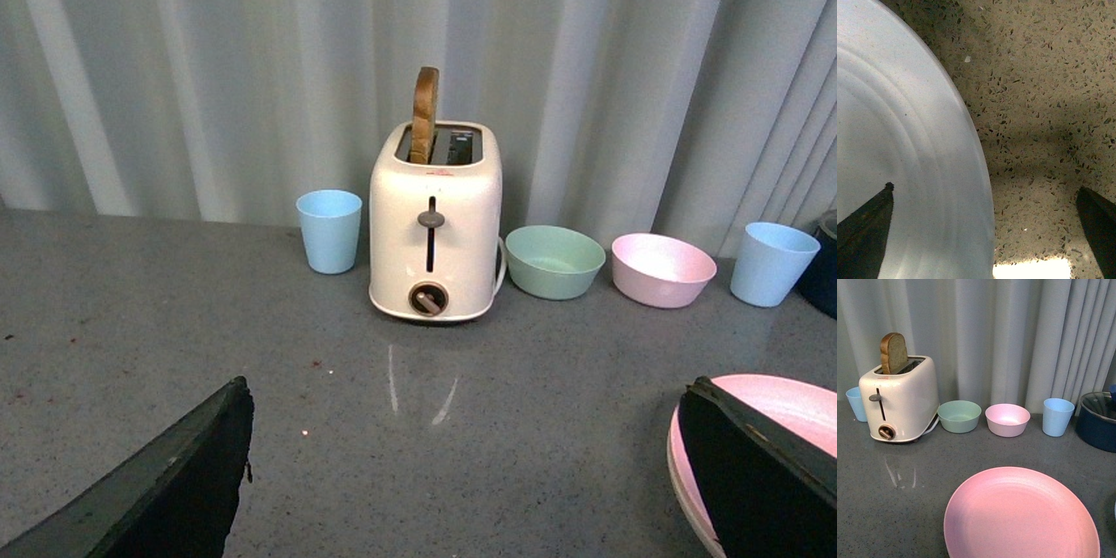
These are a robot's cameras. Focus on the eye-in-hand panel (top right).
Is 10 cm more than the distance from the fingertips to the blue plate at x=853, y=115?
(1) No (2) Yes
2
